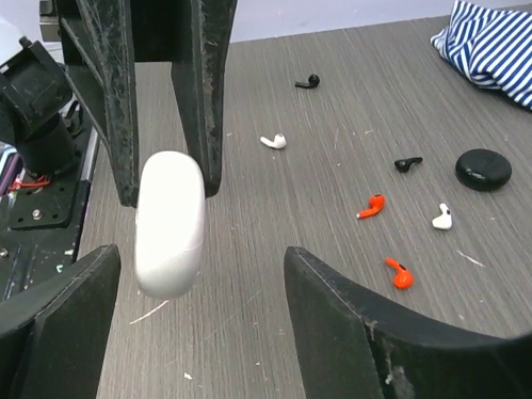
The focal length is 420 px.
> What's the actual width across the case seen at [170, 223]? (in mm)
Just about 21 millimeters.
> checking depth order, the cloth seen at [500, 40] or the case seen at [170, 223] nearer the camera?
The case is in front.
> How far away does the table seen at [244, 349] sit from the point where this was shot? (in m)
It's roughly 0.347 meters from the lens.
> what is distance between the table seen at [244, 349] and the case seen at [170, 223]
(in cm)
It comes to 25.7 centimeters.
